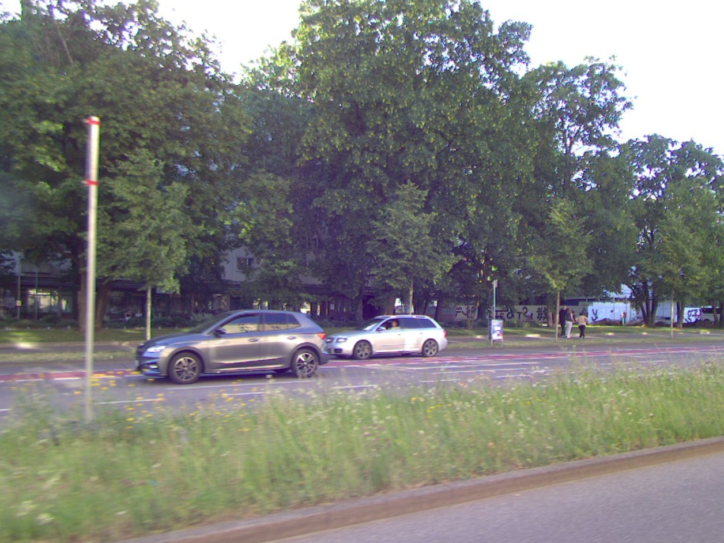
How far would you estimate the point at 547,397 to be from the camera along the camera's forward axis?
6.81m

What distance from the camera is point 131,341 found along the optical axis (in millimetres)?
22029

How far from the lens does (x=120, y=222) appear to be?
18.3 m

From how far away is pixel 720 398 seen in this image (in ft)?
22.7

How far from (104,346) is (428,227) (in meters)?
15.0

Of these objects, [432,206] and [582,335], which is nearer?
[432,206]

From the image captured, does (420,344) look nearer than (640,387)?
No

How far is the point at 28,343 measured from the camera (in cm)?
2029

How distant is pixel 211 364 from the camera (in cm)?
1152

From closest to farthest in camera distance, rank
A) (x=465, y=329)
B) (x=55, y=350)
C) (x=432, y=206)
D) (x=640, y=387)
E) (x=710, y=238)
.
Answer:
(x=640, y=387) < (x=55, y=350) < (x=432, y=206) < (x=465, y=329) < (x=710, y=238)

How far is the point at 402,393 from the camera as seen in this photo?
7082mm

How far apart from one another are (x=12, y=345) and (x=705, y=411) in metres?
20.5

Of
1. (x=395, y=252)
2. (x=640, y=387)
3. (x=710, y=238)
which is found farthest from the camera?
(x=710, y=238)

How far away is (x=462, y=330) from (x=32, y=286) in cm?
4447

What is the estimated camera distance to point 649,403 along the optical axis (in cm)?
605

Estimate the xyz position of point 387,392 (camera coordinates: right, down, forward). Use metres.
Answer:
(0.31, 1.44, 6.95)

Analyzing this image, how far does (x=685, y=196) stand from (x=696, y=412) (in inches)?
1795

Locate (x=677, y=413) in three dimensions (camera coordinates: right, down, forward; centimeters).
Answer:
(337, 146, 595)

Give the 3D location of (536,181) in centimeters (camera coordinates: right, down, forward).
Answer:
(1191, -590, 3871)

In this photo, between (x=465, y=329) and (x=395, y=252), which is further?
(x=465, y=329)

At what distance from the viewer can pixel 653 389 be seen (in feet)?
22.0

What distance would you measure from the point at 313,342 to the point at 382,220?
1281 cm

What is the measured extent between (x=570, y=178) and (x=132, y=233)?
3069cm
